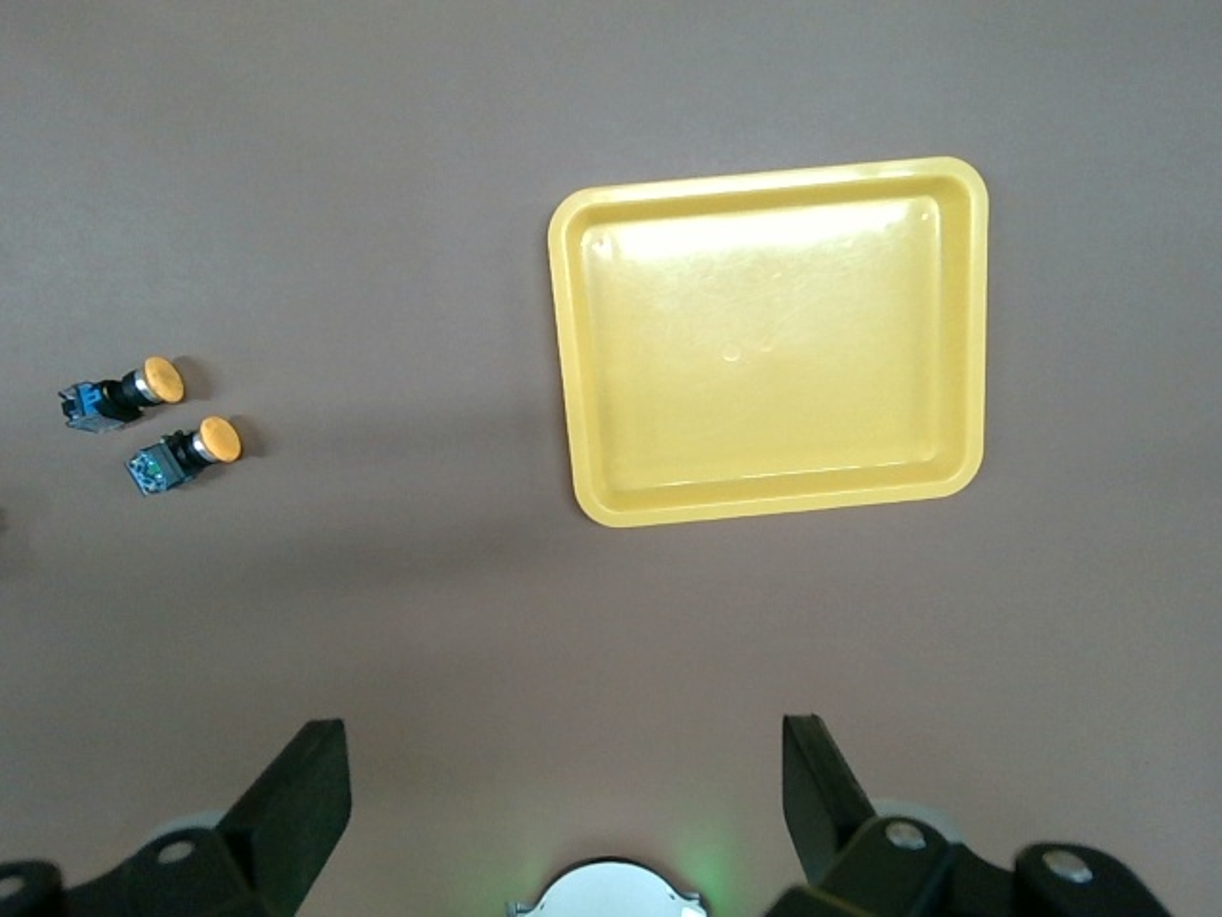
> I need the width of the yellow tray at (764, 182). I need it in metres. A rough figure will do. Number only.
0.34
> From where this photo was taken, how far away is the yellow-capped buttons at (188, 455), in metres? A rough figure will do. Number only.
0.58
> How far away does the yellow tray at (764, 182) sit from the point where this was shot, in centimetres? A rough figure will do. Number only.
55
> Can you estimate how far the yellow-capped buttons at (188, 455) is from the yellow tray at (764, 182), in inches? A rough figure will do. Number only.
20
